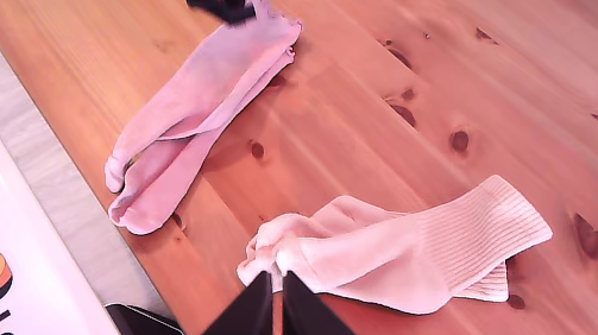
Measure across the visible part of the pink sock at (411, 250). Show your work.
True size ~ 23.6 cm
Endpoints: (239, 274), (550, 232)
Size in pixels = sqrt((550 - 239)**2 + (274 - 232)**2) = 314 px
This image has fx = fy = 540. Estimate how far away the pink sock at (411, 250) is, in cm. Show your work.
Distance from the camera = focal length * true size / size in pixels = 540 * 23.6 / 314 = 40.6 cm
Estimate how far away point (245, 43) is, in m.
0.529
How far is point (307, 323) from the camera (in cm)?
10.1
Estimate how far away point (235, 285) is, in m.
0.428
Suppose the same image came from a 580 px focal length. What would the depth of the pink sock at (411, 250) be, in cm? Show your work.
Distance from the camera = focal length * true size / size in pixels = 580 * 23.6 / 314 = 43.6 cm
